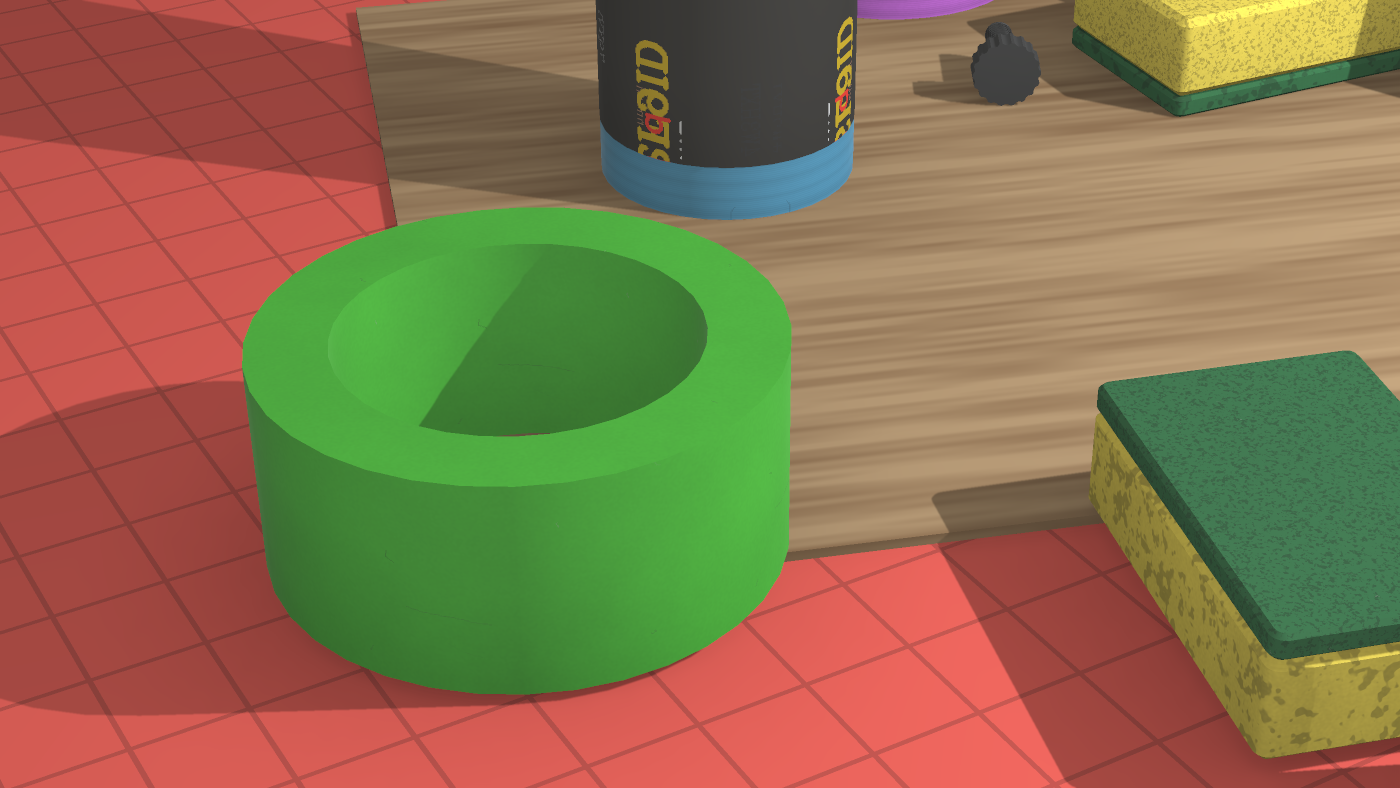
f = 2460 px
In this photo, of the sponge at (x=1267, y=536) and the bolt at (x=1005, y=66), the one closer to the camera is the sponge.
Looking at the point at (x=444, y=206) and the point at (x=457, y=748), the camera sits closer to the point at (x=457, y=748).
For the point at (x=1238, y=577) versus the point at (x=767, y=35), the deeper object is the point at (x=767, y=35).
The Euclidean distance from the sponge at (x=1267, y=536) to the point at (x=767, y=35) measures 20.8 cm.
